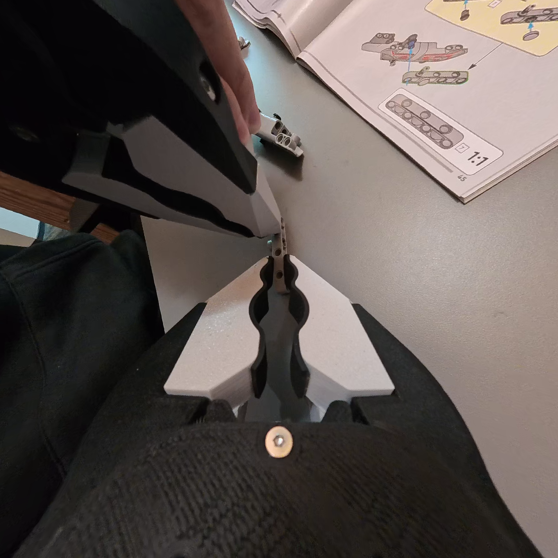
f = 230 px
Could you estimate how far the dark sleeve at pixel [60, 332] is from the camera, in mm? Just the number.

208

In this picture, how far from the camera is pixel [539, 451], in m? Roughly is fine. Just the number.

0.09

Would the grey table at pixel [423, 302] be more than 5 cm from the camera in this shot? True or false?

True

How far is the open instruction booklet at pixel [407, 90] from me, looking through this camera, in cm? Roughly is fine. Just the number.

15

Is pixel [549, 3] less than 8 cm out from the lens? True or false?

False

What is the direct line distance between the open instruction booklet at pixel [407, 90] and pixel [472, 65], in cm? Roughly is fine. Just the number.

3

